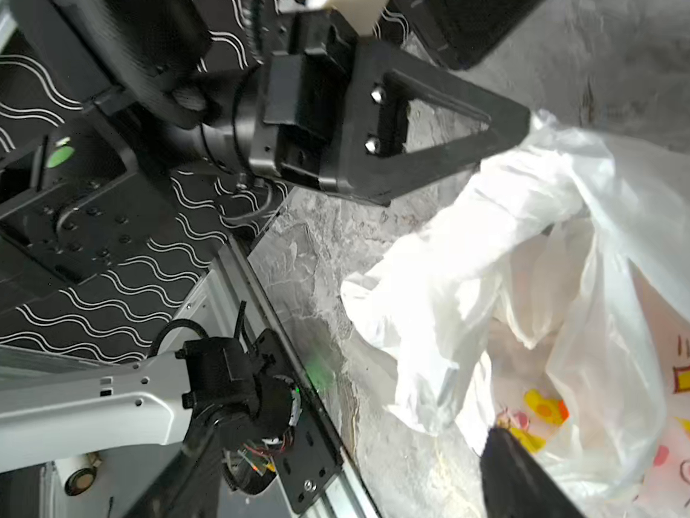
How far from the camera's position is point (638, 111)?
0.366m

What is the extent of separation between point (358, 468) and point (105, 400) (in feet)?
0.800

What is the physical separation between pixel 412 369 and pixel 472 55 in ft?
1.453

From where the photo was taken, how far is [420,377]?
0.154 m

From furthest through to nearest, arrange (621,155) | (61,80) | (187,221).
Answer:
(187,221) > (61,80) > (621,155)

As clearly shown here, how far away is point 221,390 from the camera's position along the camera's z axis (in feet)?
1.287

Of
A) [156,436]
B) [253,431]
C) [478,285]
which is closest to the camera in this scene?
[478,285]

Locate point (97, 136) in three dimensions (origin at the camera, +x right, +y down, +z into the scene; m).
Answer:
(-0.139, -0.065, 0.226)

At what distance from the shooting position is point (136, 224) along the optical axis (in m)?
0.222

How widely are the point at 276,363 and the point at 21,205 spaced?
37.3 centimetres

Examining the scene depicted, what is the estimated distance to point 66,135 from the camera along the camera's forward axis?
23.0cm

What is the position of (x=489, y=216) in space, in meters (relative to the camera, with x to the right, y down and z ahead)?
(0.053, -0.015, 0.146)

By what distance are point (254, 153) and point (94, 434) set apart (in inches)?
11.25

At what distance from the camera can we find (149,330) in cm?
72.2

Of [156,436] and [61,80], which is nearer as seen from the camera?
[61,80]

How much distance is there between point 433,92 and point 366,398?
1.123 ft

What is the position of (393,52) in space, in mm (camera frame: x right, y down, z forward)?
(23, -89, 180)

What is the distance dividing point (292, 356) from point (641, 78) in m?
0.478

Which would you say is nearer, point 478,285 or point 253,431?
point 478,285

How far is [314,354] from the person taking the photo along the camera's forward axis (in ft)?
1.690

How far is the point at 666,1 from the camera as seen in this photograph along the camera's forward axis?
0.379 metres

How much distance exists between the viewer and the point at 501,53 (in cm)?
48.0
